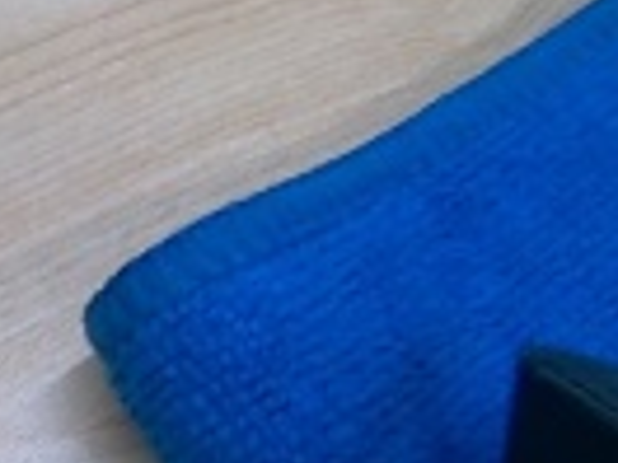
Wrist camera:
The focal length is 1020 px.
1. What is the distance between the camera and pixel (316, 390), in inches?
Its depth is about 3.8 inches.
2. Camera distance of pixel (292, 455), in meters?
0.091 meters, roughly.
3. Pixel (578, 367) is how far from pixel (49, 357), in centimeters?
Roughly 5.4 centimeters.
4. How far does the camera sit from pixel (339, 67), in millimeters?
Close to 146 millimeters.
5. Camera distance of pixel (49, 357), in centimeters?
It's 11.2 centimeters away.
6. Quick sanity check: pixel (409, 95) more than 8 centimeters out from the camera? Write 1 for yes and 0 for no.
1
